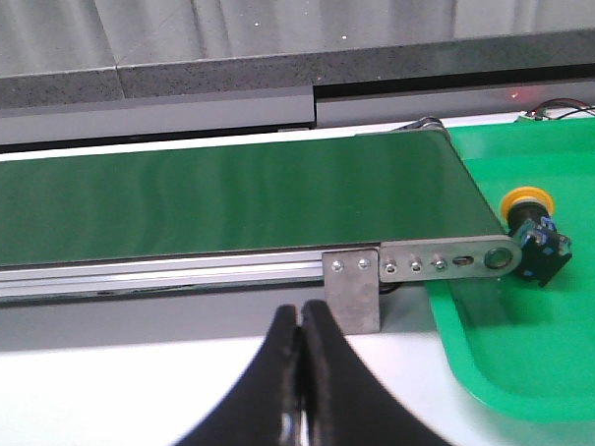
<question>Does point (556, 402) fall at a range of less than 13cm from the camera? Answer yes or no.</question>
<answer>no</answer>
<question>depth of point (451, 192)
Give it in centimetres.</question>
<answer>32.4cm</answer>
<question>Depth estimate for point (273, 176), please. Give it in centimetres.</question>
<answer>36.1cm</answer>
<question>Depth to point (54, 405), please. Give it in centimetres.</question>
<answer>29.6cm</answer>
